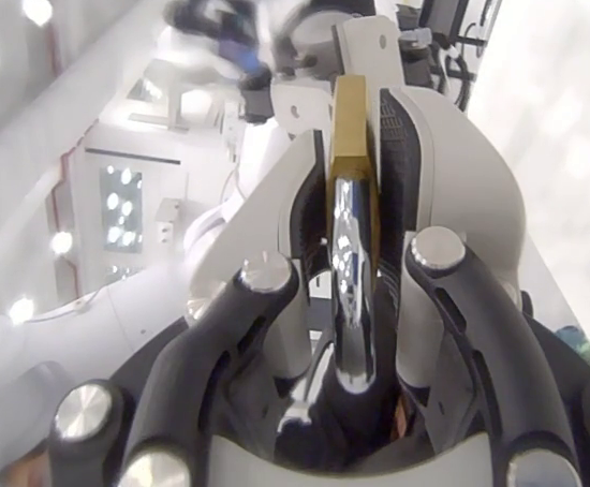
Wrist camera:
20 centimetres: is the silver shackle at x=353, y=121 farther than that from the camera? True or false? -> false
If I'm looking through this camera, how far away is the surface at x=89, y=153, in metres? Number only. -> 5.200
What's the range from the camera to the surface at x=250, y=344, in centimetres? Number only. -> 8.7
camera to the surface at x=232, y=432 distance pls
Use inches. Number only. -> 3.2
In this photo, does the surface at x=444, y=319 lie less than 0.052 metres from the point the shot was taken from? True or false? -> false
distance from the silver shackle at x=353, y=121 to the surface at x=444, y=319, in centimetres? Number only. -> 4.8
